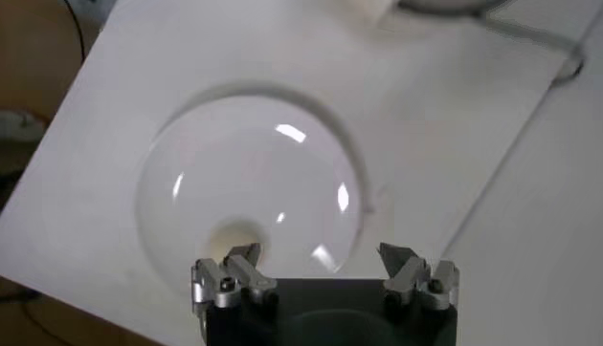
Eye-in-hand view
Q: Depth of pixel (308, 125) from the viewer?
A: About 431 mm
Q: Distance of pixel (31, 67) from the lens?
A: About 1008 mm
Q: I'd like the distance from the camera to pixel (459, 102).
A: About 474 mm
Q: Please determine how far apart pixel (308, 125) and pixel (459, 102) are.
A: About 240 mm
